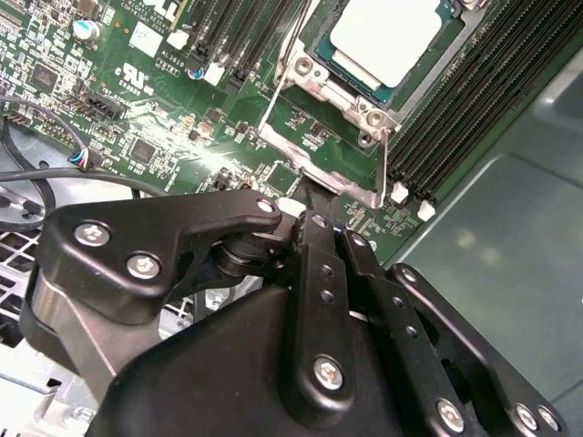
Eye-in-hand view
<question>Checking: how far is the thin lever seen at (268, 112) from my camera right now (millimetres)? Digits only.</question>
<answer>196</answer>
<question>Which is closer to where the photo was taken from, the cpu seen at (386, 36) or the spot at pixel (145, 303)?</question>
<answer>spot at pixel (145, 303)</answer>
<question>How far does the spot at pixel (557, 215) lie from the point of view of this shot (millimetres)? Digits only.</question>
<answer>153</answer>
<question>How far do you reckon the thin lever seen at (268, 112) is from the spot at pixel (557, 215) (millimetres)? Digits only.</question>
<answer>145</answer>
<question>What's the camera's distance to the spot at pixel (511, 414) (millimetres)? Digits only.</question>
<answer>81</answer>
